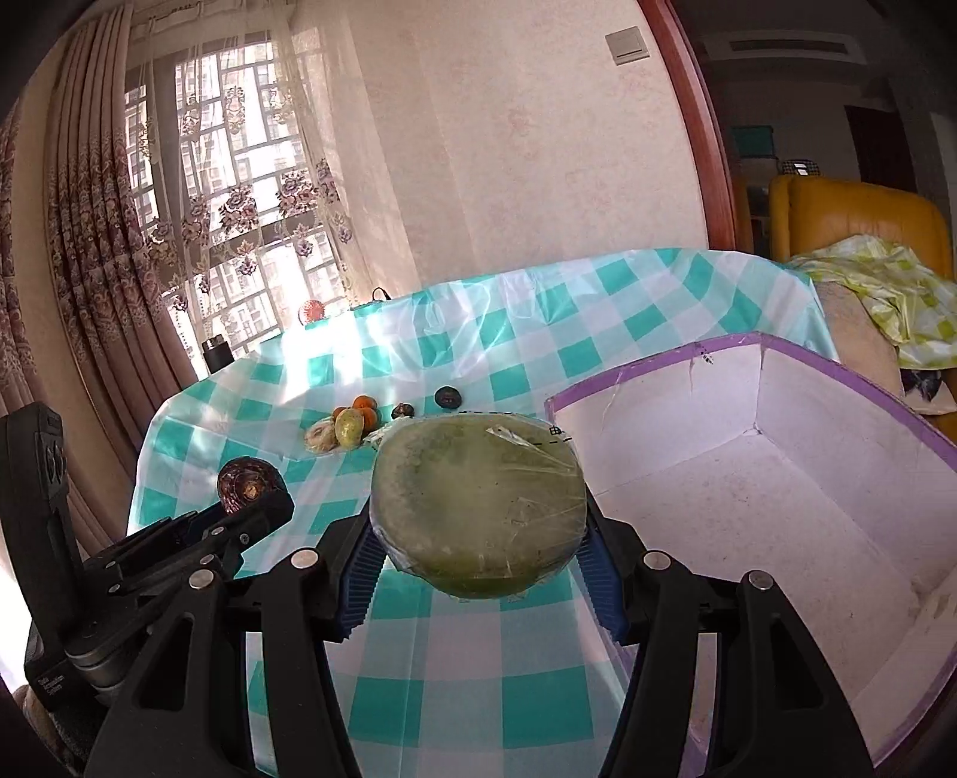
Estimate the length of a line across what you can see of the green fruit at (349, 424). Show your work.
Actual size ≈ 5.9 cm
Opposite edges: (349, 409), (349, 449)
Apparent size = 449 - 409 = 40 px
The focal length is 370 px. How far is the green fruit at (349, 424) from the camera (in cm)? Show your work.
Distance from the camera = focal length × actual size / apparent size = 370 × 5.9 / 40 = 54.6 cm
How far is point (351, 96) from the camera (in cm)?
83.6
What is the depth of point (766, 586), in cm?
5.5
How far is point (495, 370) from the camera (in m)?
0.58
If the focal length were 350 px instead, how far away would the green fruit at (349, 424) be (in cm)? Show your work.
Distance from the camera = focal length × actual size / apparent size = 350 × 5.9 / 40 = 51.6 cm
